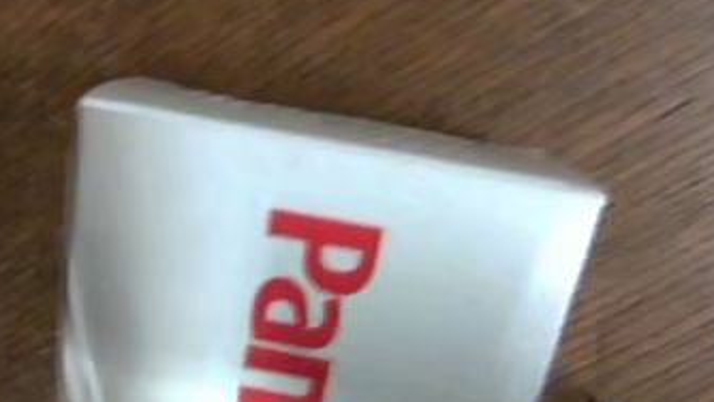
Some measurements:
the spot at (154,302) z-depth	79 mm
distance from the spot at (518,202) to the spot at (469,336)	16 mm
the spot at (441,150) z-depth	82 mm
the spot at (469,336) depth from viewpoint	80 mm
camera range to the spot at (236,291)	79 mm
